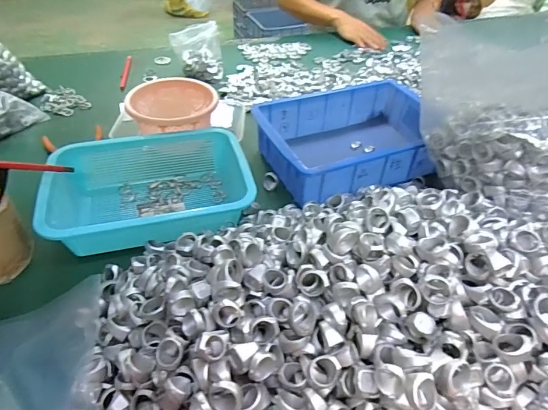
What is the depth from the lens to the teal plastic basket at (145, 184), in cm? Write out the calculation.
Edges: (32, 213), (253, 176)
Real size across the line of sight ≈ 32.0 cm
Size in the image = sqrt((253 - 32)^2 + (213 - 176)^2) = 224 px
Focal length ≈ 400 px
Distance from the camera = focal length * real size / size in the image = 400 * 32.0 / 224 = 57.1 cm
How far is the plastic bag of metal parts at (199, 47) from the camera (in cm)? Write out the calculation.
Edges: (209, 21), (209, 82)
Real size across the line of sight ≈ 14.1 cm
Size in the image = 82 - 21 = 61 px
Distance from the camera = focal length * real size / size in the image = 400 * 14.1 / 61 = 92.5 cm
